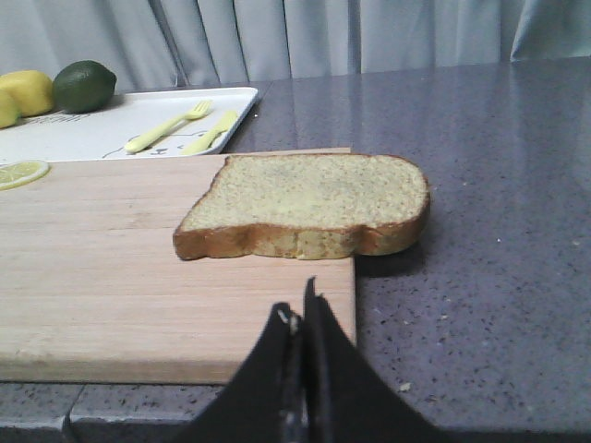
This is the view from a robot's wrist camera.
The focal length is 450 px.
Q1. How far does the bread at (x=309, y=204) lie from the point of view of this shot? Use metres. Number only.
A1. 0.268

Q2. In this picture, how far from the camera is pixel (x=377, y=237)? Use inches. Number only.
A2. 9.5

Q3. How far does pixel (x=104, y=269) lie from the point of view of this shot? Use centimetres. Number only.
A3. 25.5

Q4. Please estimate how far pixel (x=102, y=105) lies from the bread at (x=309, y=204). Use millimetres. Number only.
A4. 481

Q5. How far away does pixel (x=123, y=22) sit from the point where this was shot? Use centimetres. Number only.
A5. 72.5

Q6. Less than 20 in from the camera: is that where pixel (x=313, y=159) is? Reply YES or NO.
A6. YES

